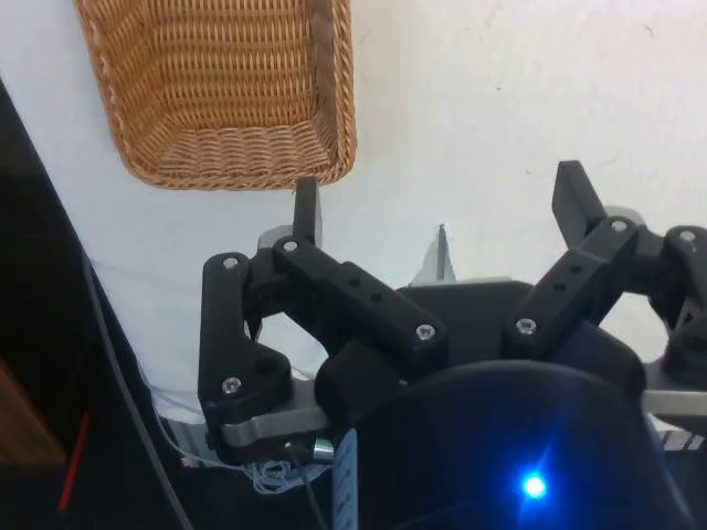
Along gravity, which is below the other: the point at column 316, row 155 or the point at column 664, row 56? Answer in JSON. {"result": "point at column 664, row 56"}
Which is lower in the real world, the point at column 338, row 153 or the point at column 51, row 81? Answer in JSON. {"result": "point at column 51, row 81"}
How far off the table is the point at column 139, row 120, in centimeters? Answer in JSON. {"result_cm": 4.4}
